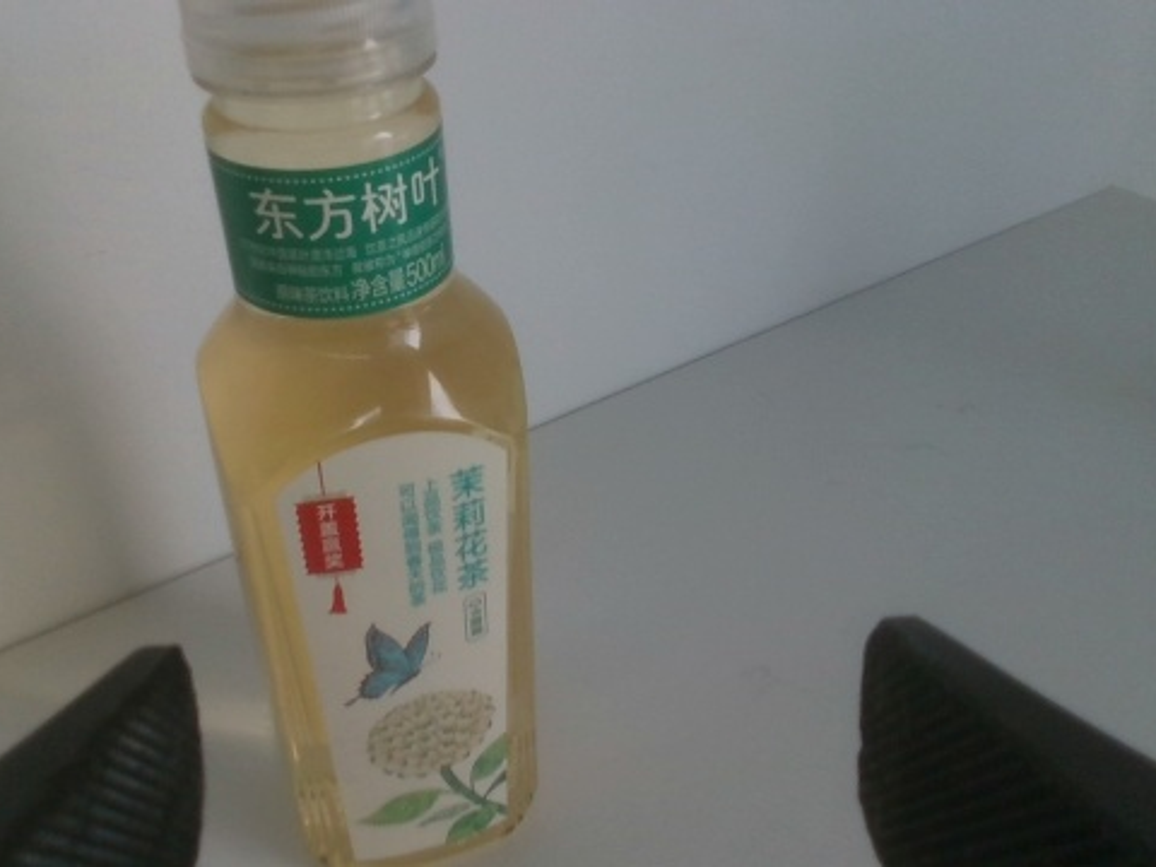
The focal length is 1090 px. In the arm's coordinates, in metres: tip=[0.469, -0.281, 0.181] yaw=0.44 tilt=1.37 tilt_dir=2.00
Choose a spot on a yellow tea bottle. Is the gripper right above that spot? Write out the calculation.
Yellow tea bottle: at (362, 458)
Where the gripper would land: below the picture
Gap right in the picture ~ -0.029 m
Gap up in the picture ~ 0.082 m
Picture right, in the arm's axes = (cos(yaw), sin(yaw)) = (cos(0.44), sin(0.44)) = (0.905, 0.426)
Picture up, in the arm's axes = (-sin(yaw), cos(yaw)) = (-0.426, 0.905)
Move = gap right * picture right + gap up * picture up = -0.029 * (0.905, 0.426) + 0.082 * (-0.426, 0.905) = (-0.061, 0.062) m
Goal = tip + move = (0.469, -0.281) + (-0.061, 0.062) = (0.408, -0.219) m
Length of the move = sqrt((-0.061)**2 + 0.062**2) = 0.087 m
Lined up (within 0.02 m)? 0.087 >= 0.02, so no
